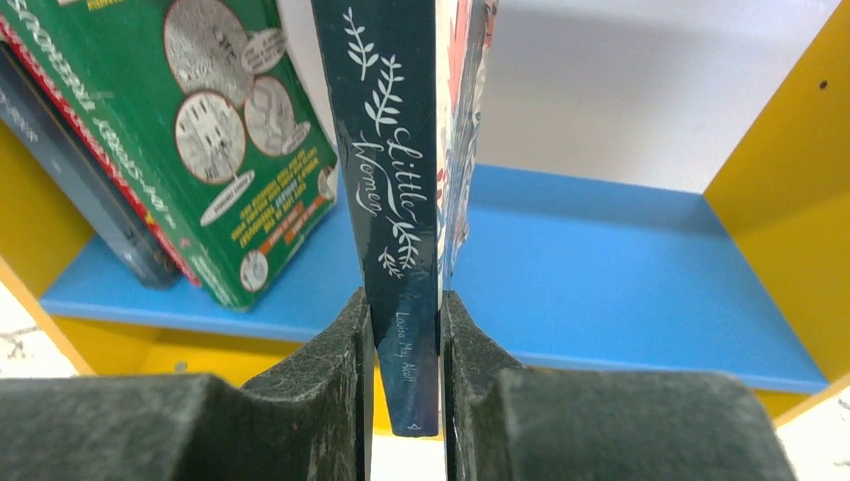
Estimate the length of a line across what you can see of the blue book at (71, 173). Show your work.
Real size ~ 2.2 cm
Endpoints: (57, 184), (92, 157)
Size in pixels = sqrt((92 - 57)**2 + (184 - 157)**2) = 44 px
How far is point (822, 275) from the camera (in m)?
0.292
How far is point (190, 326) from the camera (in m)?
0.256
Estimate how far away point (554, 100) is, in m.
0.459
